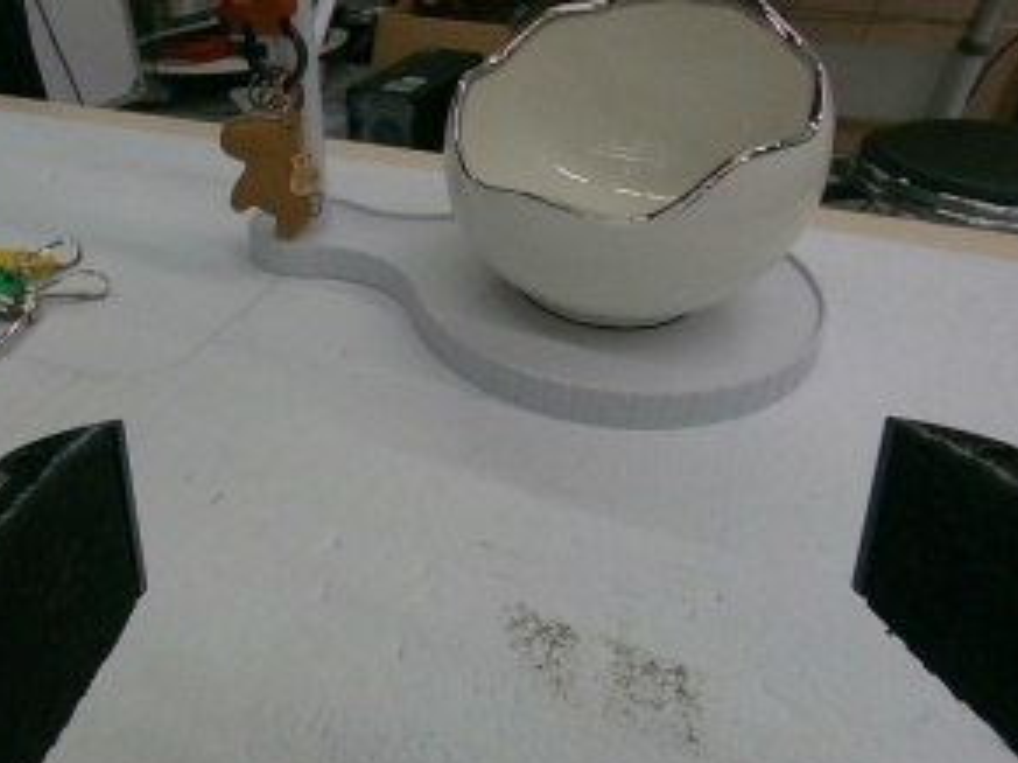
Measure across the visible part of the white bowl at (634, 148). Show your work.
True size ≈ 12.4 cm
Edges: (446, 164), (827, 164)
Size in pixels = 827 − 446 = 381 px
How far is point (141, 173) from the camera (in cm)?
45.1
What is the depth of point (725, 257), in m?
0.244
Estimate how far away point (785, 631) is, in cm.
19.9
